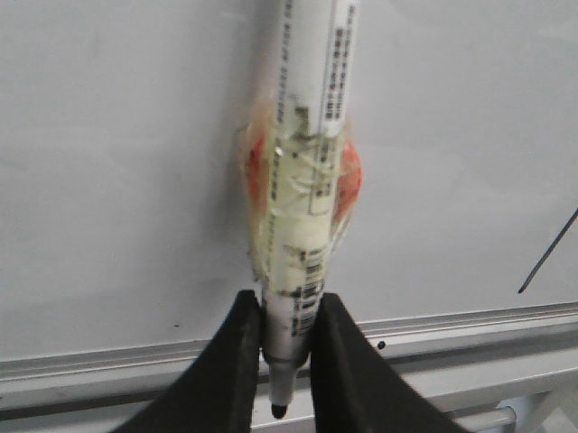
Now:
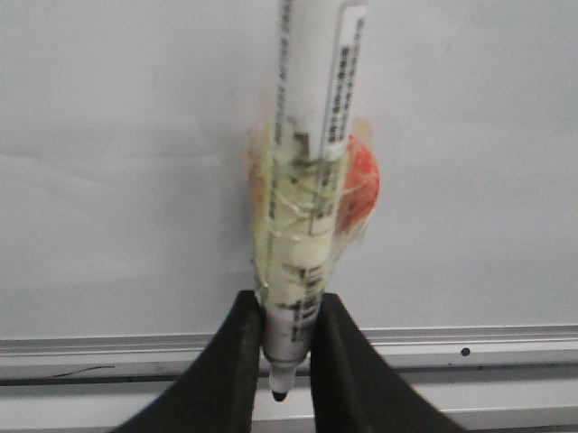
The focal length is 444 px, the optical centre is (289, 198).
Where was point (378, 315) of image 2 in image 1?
hidden
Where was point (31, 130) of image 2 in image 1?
out of view
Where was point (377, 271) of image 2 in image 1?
hidden
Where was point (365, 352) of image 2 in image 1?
on the gripper
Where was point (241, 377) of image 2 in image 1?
on the gripper
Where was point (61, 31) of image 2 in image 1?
out of view
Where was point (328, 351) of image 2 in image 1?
on the gripper
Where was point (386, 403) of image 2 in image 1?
on the gripper
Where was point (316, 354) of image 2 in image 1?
on the gripper
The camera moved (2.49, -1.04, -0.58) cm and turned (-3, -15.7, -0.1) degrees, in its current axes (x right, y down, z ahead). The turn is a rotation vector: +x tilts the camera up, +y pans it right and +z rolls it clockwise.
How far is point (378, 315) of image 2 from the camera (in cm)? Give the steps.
Match in image 1: hidden, so can't triangulate
Estimated depth ≈ 18.3 cm
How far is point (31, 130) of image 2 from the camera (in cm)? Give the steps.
Match in image 1: out of view, so can't triangulate
Estimated depth ≈ 12.9 cm
